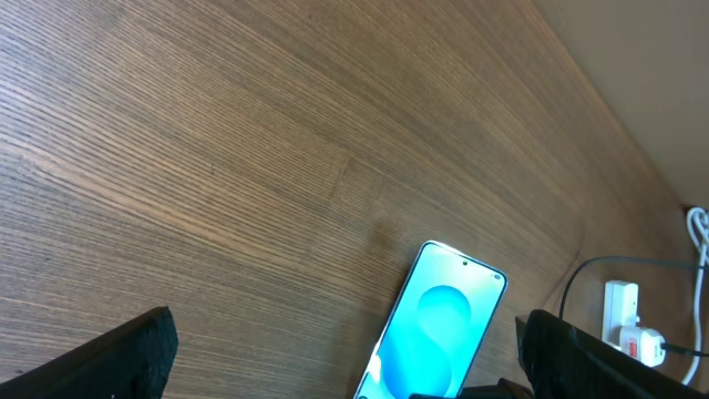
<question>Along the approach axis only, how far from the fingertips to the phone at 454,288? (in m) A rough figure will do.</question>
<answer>I'd say 0.15 meters.</answer>
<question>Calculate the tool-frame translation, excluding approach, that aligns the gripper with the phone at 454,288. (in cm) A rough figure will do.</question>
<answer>It's 8 centimeters to the right and 11 centimeters down in the gripper's frame.</answer>
